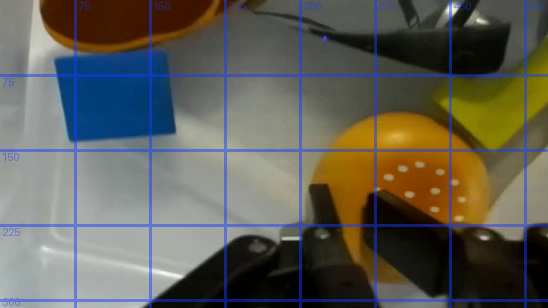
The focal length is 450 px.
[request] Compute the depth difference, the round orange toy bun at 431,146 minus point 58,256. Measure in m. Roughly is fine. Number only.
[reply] -0.05
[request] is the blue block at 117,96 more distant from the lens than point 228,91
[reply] no
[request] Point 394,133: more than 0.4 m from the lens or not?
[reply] no
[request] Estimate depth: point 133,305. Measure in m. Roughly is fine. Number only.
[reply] 0.22
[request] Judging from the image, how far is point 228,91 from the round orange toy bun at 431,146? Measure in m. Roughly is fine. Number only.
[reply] 0.08
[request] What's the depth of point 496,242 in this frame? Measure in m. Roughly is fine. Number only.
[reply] 0.12
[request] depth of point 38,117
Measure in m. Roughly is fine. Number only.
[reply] 0.18
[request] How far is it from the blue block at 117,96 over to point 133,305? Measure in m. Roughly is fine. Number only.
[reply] 0.11
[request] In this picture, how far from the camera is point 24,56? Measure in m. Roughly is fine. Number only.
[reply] 0.17
